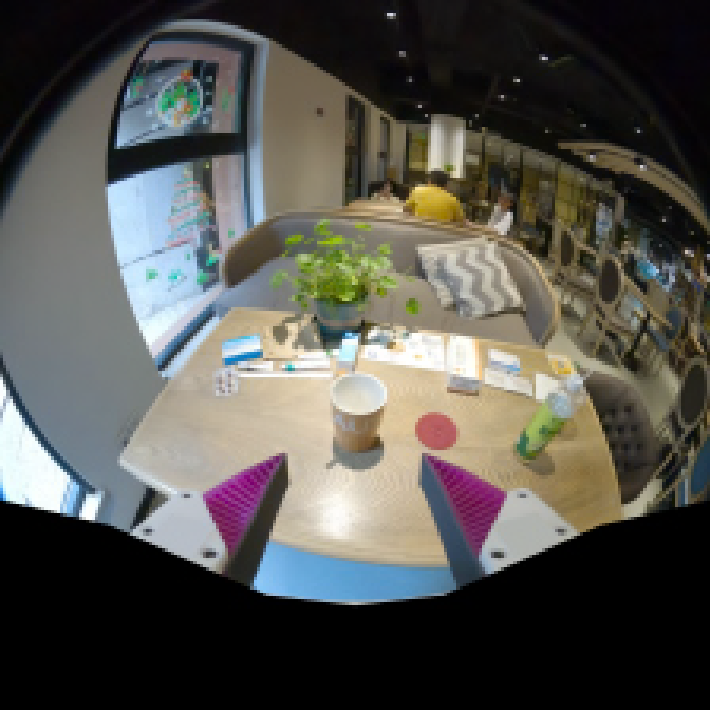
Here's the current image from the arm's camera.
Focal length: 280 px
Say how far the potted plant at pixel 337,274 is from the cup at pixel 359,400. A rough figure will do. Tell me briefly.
roughly 31 centimeters
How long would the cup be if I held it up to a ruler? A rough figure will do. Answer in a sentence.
I'd put the cup at 14 centimeters.
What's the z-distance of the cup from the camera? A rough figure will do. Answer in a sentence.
The depth is 49 centimeters.
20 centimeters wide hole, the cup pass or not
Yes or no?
yes
